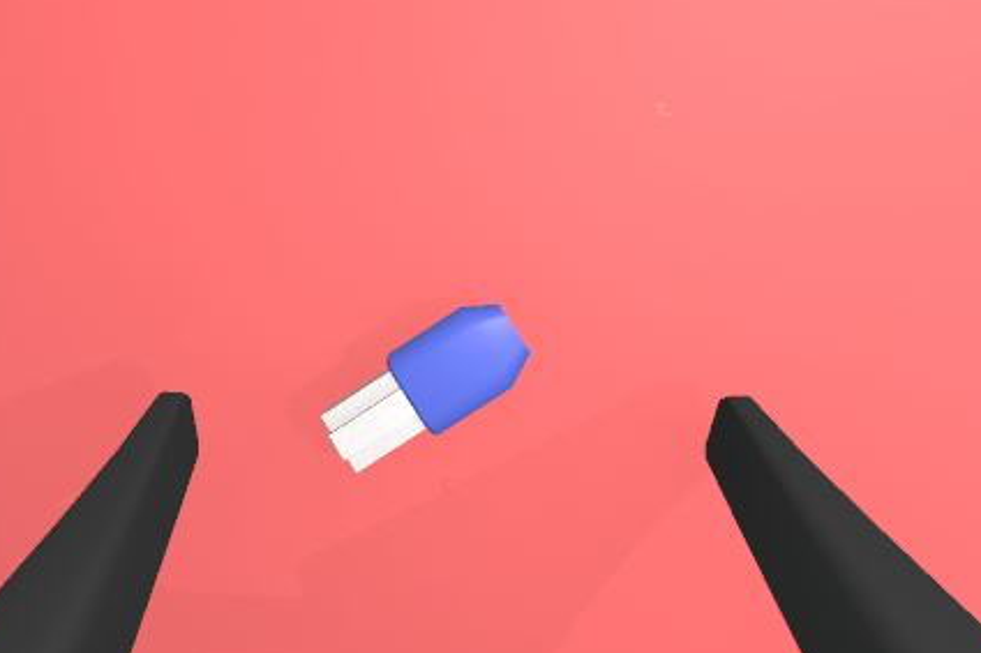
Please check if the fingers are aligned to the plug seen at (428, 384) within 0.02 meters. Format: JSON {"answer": true}
